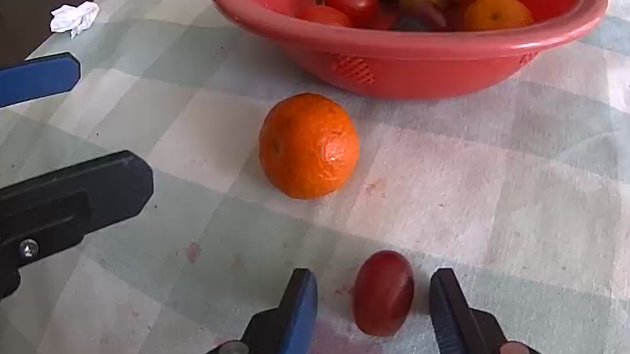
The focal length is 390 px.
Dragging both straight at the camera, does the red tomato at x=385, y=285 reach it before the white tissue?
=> yes
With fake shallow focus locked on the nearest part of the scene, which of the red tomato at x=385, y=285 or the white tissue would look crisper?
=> the red tomato
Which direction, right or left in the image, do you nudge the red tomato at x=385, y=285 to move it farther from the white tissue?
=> right
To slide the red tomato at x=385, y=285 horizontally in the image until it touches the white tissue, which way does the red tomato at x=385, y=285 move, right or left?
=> left
